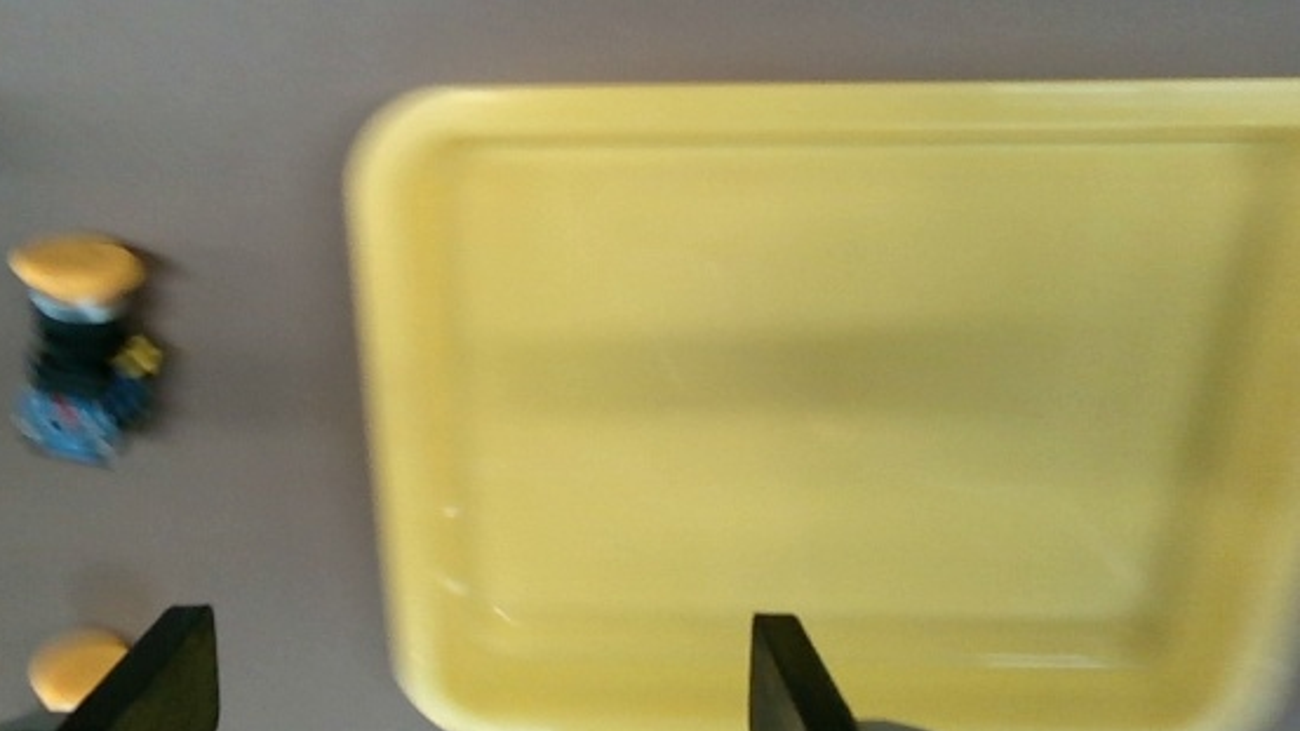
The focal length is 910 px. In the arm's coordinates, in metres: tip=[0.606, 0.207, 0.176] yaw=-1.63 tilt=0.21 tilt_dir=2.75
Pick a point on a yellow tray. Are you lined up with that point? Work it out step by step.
Yellow tray: pixel (831, 417)
Spot straight below the gripper: (551, 318)
Offset right in the image ≈ 0.102 m
Offset up in the image ≈ -0.038 m
Image right, in the arm's axes = (cos(yaw), sin(yaw)) = (cos(-1.63), sin(-1.63)) = (-0.059, -0.998)
Image up, in the arm's axes = (-sin(yaw), cos(yaw)) = (0.998, -0.059)
Move = offset right · image right + offset up · image up = 0.102 · (-0.059, -0.998) + (-0.038) · (0.998, -0.059) = (-0.044, -0.100) m
New position = tip + move = (0.606, 0.207) + (-0.044, -0.100) = (0.562, 0.107) m
Distance to move = √((-0.044)² + (-0.100)²) = 0.109 m
Lined up (within 0.02 m)? 0.109 ≥ 0.02, so no
